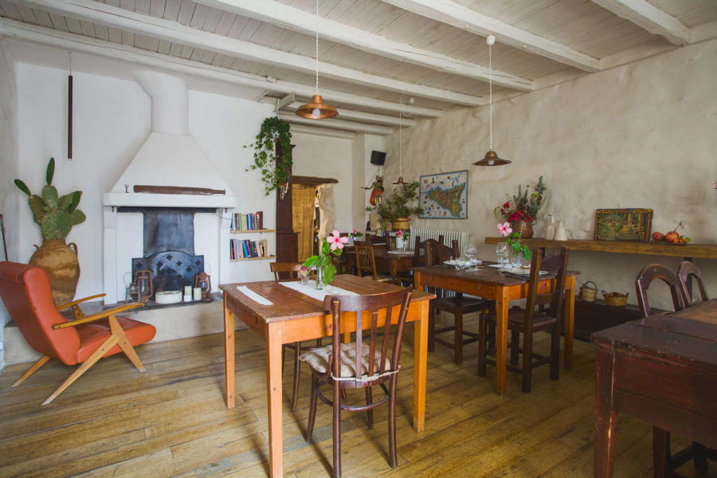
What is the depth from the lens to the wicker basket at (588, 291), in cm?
399.8
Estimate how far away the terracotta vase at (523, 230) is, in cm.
478.5
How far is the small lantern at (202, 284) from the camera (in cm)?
455.1
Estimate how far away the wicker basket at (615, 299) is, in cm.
375.7
